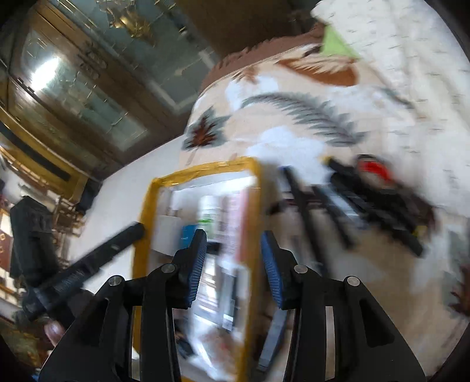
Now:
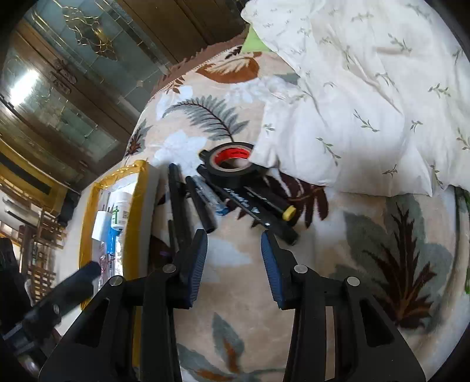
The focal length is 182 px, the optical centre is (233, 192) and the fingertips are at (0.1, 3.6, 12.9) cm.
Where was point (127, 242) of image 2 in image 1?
[244, 259]
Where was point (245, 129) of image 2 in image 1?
[368, 140]
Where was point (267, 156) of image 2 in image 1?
[415, 178]
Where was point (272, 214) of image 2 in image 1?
[408, 231]
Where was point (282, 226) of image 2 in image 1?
[414, 241]
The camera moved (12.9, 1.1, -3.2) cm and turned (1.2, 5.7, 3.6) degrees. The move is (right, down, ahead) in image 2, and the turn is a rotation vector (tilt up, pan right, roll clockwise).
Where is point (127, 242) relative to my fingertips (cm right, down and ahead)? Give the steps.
Same point in image 1: (244, 259)
Lens distortion: too large to triangulate
Depth by eye ≈ 18.0 cm
Right of the camera ≈ -12.4 cm
Down from the camera ≈ 5.9 cm
From the fingertips = (right, down, depth) - fingertips = (-12.4, 5.9, 18.0) - (0.1, 3.6, 12.9) = (-12.5, 2.3, 5.1) cm
Is that point where the fingertips would close? no
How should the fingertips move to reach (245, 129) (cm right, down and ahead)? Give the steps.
Same point in image 1: (368, 140)
Lens distortion: too large to triangulate
Depth by eye ≈ 22.3 cm
Right of the camera ≈ 1.5 cm
Down from the camera ≈ -8.1 cm
From the fingertips = (right, down, depth) - fingertips = (1.5, -8.1, 22.3) - (0.1, 3.6, 12.9) = (1.4, -11.7, 9.4) cm
Is that point where the fingertips would close? no
